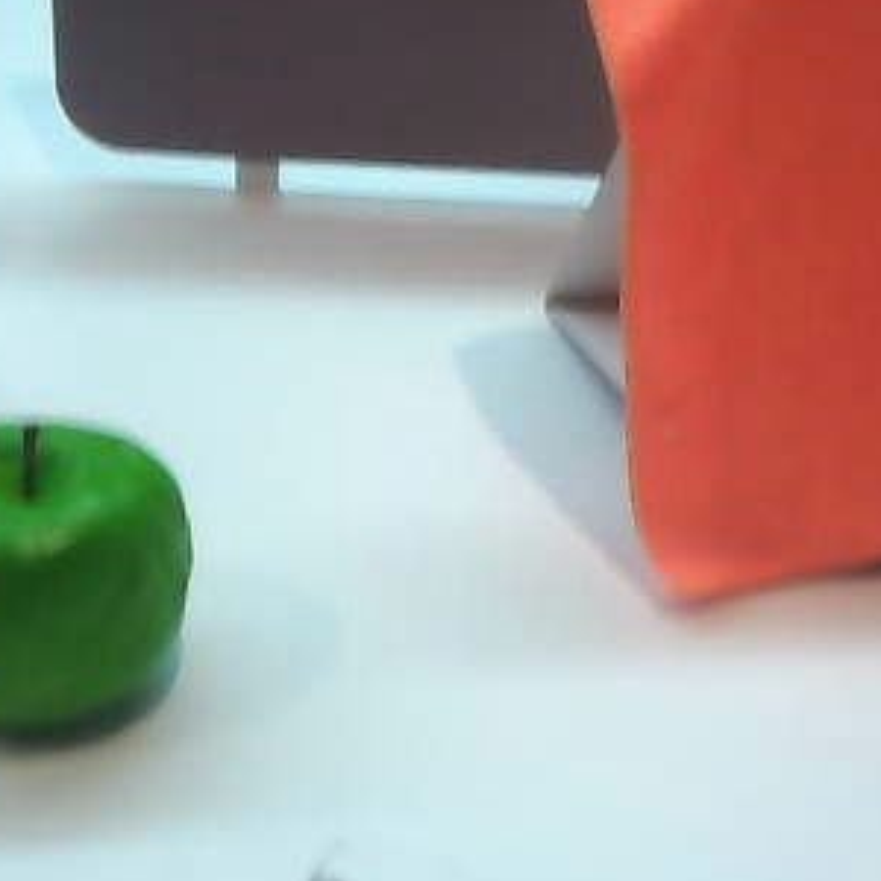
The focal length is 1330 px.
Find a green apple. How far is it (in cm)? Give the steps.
Location: (27, 556)
Opposite edges: (27, 424), (27, 729)
Apparent size = 729 - 424 = 305 px
True size: about 7.8 cm
Depth = focal length * true size / apparent size = 1330 * 7.8 / 305 = 34.0 cm
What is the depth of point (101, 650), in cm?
33.5
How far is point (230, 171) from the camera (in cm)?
75.2
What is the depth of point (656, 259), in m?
0.416
